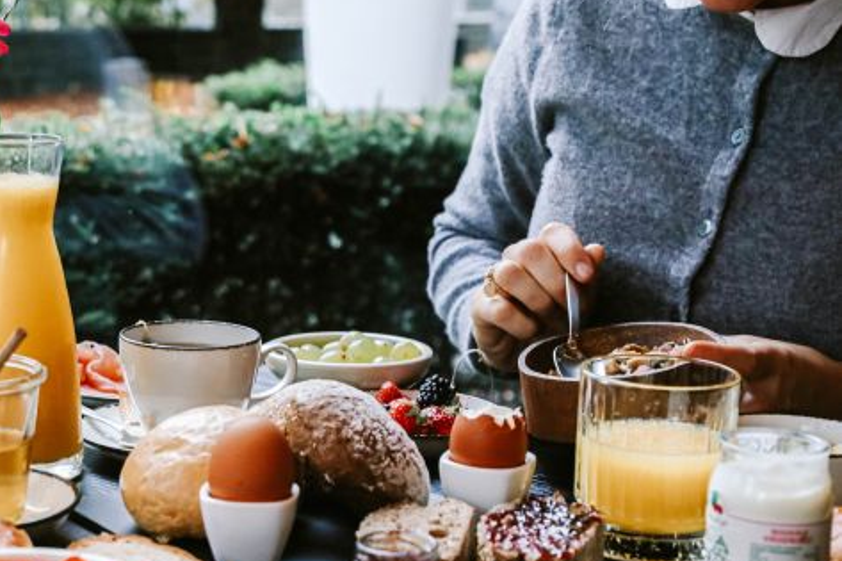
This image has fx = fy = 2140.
The actual distance between the glass carafe of orange juice at (24, 284) and the point at (485, 193) is close to sixty centimetres.
Of the glass carafe of orange juice and the point at (664, 139), the camera is farther from the point at (664, 139).
In the real scene, the point at (237, 536) and the point at (664, 139) are separated by sixty-six centimetres, point to point.
The point at (237, 536) is at a depth of one hundred twenty-four centimetres.
As far as I can tell, the point at (485, 193) is one hundred ninety centimetres from the camera.
